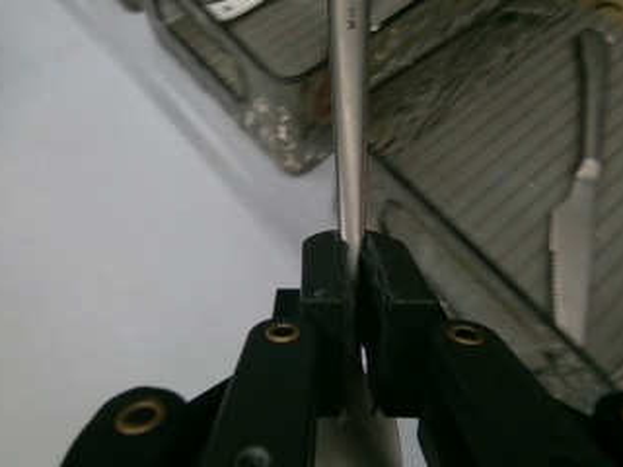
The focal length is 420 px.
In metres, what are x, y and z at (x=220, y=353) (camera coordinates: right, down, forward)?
(-0.043, 0.057, 0.201)

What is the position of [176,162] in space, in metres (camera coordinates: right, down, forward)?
(-0.078, -0.041, 0.242)

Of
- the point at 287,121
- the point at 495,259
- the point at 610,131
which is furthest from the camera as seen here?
the point at 610,131

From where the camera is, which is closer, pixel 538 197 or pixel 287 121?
pixel 287 121

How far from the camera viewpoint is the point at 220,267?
0.713 ft

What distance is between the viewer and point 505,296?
207 mm

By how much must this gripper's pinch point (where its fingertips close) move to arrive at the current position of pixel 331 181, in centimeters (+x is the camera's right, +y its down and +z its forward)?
(0.4, -3.5, 12.3)

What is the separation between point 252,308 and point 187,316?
0.104 feet

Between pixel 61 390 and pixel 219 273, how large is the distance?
90mm

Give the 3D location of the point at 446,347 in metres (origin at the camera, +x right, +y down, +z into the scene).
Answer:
(0.021, 0.018, 0.067)

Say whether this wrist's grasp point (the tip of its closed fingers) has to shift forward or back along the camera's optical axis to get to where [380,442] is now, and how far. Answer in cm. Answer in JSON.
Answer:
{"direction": "back", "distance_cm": 2.5}

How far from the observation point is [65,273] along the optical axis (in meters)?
0.217

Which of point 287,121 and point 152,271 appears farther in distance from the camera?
point 152,271

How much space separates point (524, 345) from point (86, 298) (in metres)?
0.214

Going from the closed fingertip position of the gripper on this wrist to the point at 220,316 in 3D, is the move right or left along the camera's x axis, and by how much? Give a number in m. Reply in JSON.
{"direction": "left", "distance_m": 0.052}

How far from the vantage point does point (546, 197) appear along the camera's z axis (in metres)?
0.229

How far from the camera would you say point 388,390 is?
7.6 centimetres

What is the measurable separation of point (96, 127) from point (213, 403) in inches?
9.35

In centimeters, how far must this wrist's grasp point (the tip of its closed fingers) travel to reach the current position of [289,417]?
6.3

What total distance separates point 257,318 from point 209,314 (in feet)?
0.079

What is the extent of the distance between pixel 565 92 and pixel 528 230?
0.100 metres

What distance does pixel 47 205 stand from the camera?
0.233 meters

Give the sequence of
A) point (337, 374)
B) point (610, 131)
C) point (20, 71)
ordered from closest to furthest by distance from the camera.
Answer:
point (337, 374), point (610, 131), point (20, 71)

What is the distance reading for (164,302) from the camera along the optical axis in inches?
8.28

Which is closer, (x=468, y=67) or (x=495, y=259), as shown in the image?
(x=495, y=259)

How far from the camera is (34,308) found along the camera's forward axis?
21.0 cm

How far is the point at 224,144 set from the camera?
246 millimetres
